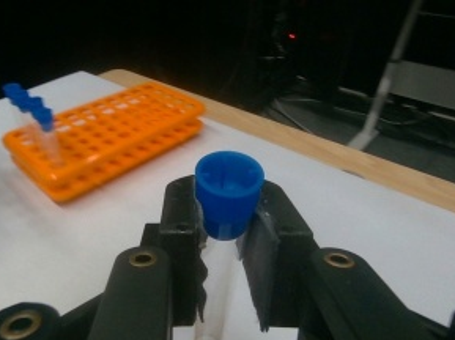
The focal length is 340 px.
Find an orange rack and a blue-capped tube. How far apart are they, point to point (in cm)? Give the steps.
Orange rack: pixel (118, 129), depth ≈ 42.2 cm
Blue-capped tube: pixel (227, 172), depth ≈ 9.3 cm
Offset in the image plane ≈ 11.6 cm
Depth offset = 42.2 - 9.3 = 32.9 cm
Distance = √(offset in the image plane² + depth offset²) = √(11.6² + 32.9²) = 34.9 cm
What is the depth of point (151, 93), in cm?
50.7
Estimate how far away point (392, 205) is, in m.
0.39
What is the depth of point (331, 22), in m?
1.64
